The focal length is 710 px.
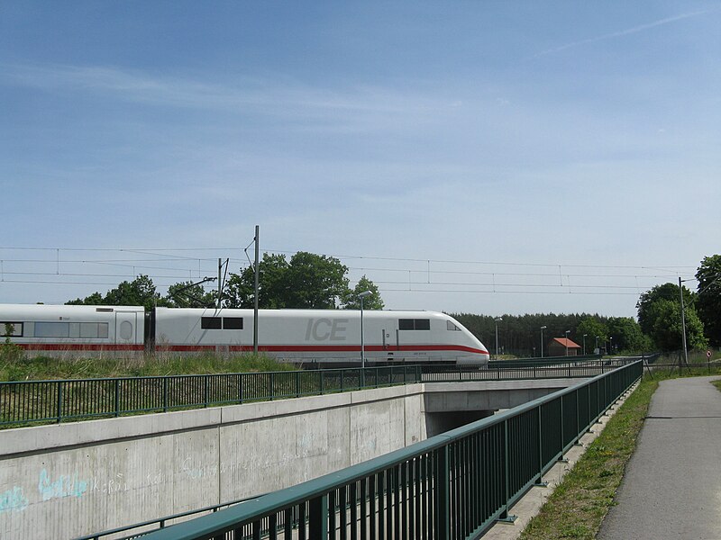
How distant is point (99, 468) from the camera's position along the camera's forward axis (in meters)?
14.9

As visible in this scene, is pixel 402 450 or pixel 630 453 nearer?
pixel 402 450

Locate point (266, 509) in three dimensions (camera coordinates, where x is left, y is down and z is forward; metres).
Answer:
(0.38, 0.96, 2.87)

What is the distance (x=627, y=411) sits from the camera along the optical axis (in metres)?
19.9

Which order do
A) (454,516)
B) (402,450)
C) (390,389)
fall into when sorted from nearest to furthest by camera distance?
(402,450)
(454,516)
(390,389)

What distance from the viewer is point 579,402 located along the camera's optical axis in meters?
13.4

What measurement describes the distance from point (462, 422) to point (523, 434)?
107 feet

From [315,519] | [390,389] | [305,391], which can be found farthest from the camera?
[390,389]

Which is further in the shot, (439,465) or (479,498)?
(479,498)

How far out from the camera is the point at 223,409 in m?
19.2

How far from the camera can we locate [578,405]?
13.3m

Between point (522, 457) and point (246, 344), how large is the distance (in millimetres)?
33925

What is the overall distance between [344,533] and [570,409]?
9.22m

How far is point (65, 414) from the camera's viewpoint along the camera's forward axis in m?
15.4

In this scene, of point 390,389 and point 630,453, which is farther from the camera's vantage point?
point 390,389

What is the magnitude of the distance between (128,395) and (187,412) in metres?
1.52

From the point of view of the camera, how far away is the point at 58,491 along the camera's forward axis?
546 inches

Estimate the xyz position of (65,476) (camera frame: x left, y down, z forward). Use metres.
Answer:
(5.81, 4.07, 14.07)

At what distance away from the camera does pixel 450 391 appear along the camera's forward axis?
34.7 metres

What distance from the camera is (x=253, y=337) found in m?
38.7

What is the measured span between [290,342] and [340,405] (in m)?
16.9

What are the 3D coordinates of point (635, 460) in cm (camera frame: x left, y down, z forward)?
(-437, 303, 1135)

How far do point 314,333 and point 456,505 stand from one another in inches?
1456
